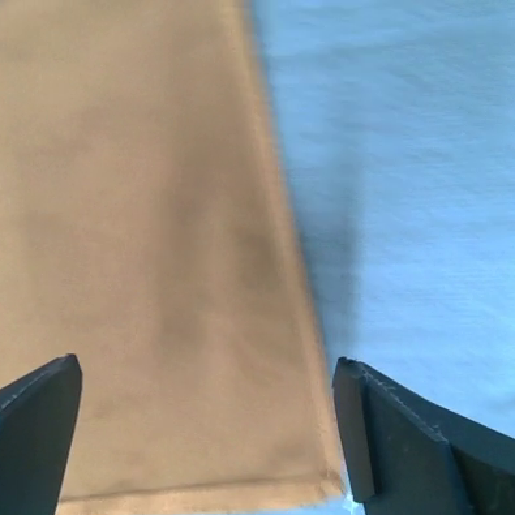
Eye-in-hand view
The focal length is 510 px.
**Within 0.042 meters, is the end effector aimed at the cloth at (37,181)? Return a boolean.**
False

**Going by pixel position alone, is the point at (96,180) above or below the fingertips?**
Above

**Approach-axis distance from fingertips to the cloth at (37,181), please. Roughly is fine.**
Around 0.11 meters

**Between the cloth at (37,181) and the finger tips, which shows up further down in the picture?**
The finger tips

